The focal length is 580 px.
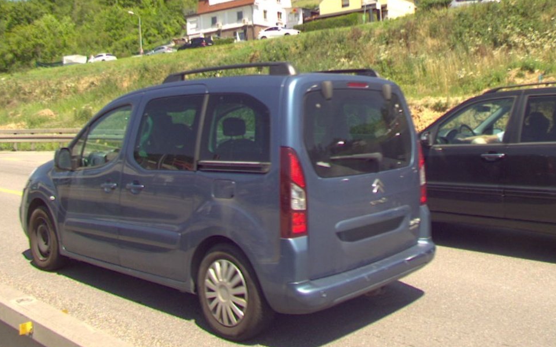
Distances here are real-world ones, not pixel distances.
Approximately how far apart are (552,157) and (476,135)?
2.25ft

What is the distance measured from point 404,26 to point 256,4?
42433 millimetres

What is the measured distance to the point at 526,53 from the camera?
24.6 meters

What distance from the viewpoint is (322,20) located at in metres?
68.0

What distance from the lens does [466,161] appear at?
2.70 m

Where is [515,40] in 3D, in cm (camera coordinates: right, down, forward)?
(1280, -695, 2995)

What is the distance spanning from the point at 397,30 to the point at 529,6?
7.90 m

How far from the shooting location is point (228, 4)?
252 ft

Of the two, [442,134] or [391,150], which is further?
[391,150]

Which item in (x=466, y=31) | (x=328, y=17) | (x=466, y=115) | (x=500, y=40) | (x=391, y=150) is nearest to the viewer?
(x=466, y=115)

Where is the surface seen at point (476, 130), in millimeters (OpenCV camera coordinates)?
(937, -198, 2675)

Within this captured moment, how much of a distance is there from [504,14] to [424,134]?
33.1 metres

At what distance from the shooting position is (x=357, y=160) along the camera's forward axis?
308 centimetres

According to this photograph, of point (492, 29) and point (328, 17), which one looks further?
point (328, 17)

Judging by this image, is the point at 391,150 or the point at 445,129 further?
the point at 391,150

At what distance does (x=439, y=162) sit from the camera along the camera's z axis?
273 cm

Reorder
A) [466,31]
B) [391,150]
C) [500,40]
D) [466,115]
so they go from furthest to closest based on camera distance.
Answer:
[466,31]
[500,40]
[391,150]
[466,115]

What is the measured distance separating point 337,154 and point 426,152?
0.51m

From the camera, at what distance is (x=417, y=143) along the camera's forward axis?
2.84 m

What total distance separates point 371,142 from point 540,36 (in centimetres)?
3022

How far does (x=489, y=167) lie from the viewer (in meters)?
2.71

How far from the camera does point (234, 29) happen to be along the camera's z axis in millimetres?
76652

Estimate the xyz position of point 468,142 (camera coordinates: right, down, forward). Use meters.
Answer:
(0.91, -0.14, 2.70)
